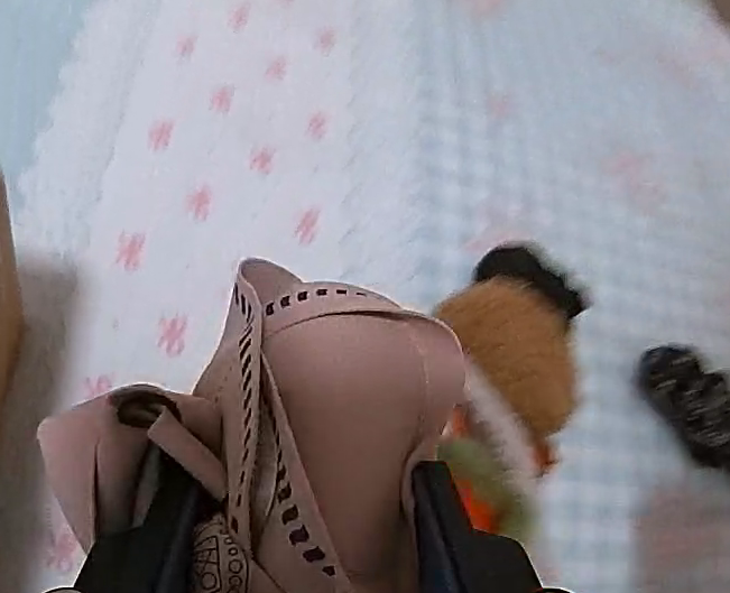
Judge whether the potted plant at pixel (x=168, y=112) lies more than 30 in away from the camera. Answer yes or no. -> No potted plant in this image
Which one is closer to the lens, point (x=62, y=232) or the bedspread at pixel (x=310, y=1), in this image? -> Point (x=62, y=232)
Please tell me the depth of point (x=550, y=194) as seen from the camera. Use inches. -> 12.9 in
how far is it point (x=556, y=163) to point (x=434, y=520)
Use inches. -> 10.9 in
